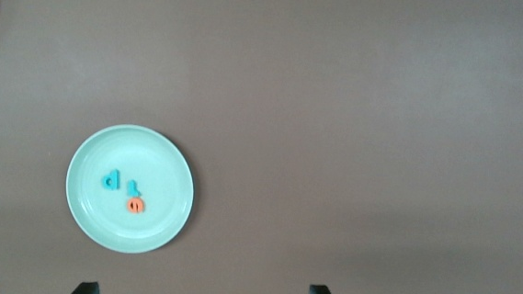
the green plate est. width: 199 mm
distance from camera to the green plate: 560 mm
